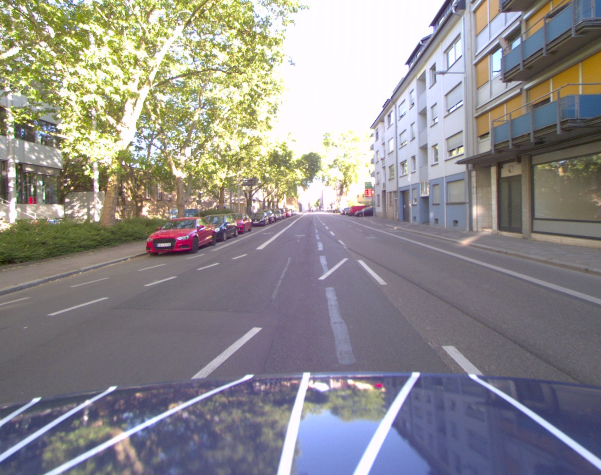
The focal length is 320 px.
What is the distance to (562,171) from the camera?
12.3 meters

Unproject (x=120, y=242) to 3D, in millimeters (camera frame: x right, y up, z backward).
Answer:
(-8095, -153, -14793)

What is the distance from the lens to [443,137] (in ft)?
66.8

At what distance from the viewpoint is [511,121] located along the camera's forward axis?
13.4 meters

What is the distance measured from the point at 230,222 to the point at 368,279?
41.7ft

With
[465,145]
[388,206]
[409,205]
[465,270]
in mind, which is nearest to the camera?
[465,270]

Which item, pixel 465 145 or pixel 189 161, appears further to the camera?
pixel 189 161

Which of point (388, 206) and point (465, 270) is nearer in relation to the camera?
point (465, 270)

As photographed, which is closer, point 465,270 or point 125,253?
point 465,270

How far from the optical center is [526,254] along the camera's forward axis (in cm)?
1026

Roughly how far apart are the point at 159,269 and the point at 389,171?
30.3m

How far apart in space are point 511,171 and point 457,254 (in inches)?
230

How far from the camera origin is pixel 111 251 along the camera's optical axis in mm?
14022

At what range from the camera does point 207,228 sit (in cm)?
1441

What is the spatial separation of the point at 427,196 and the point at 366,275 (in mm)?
18755

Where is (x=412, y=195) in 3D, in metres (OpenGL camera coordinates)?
(9.75, 3.73, -27.73)

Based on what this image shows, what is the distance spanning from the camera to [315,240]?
16.9m

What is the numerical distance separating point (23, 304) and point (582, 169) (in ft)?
59.3

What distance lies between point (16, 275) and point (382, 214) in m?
36.1

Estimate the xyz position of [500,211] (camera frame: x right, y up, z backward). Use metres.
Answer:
(9.27, 1.26, -14.69)

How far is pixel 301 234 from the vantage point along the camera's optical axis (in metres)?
20.9

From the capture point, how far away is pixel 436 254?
11263mm

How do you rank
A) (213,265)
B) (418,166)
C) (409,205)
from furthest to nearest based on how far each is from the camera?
(409,205) → (418,166) → (213,265)
